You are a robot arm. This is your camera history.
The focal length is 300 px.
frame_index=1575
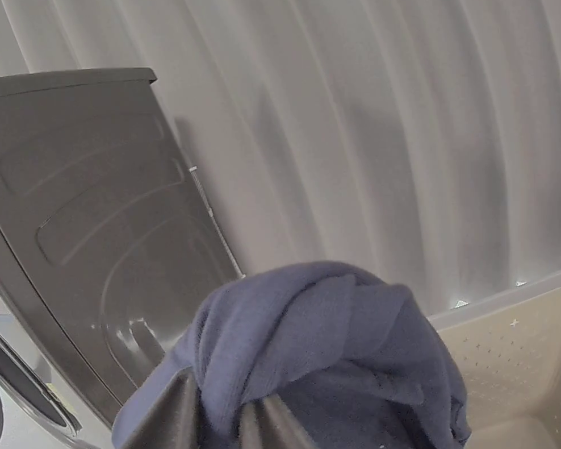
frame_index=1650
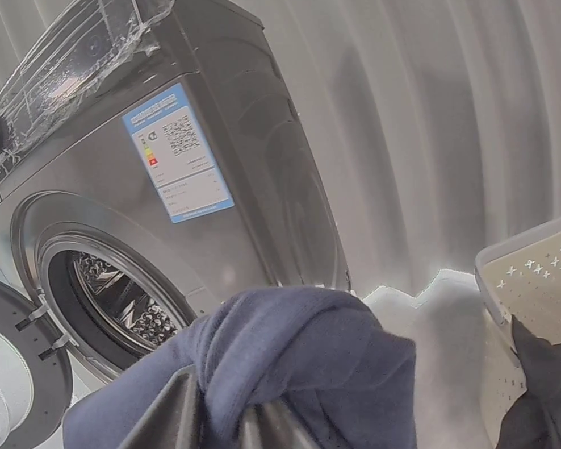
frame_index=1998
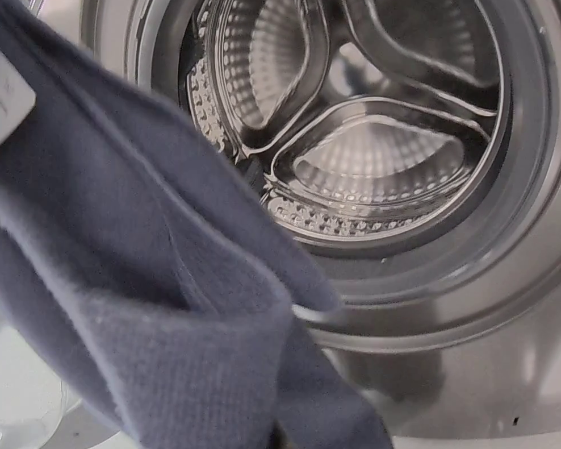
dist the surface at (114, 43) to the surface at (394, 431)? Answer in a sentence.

My estimate is 59.3 cm.

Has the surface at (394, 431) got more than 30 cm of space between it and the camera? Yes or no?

Yes

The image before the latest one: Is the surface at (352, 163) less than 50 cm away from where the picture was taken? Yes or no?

No

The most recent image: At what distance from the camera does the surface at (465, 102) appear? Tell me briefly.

39.4 cm or so.

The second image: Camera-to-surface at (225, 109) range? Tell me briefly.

Roughly 24.4 cm.

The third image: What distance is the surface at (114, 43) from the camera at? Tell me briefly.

Roughly 21.2 cm from the viewpoint.

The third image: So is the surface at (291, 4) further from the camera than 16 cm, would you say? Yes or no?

Yes

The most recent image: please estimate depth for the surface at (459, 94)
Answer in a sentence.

That's 39.2 cm.

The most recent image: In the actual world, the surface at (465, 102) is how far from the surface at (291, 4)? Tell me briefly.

Best guess: 30.0 cm.

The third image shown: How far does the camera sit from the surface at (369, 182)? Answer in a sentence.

The depth is 49.5 cm.

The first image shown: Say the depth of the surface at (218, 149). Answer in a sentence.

It's 67.6 cm away.

